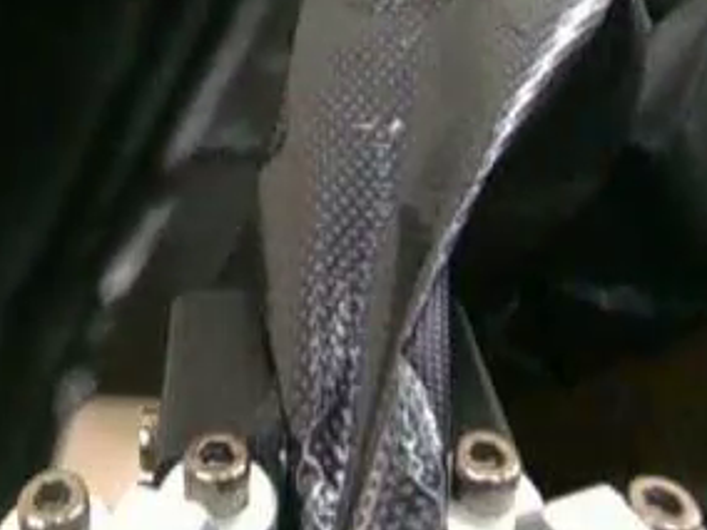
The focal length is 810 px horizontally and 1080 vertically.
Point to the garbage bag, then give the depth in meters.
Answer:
(399, 292), 0.095 meters

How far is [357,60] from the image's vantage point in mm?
112

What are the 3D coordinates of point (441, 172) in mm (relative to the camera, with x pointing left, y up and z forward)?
(-10, 8, 102)

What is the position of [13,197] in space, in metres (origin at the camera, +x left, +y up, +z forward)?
(0.113, 0.017, 0.256)

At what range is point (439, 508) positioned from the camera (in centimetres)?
9.0

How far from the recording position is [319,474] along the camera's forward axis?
9.3cm

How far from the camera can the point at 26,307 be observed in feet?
0.886

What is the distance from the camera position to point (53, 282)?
0.270m

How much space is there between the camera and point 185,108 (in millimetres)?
267

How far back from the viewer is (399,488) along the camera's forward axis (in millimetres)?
90

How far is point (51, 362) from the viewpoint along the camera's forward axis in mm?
283
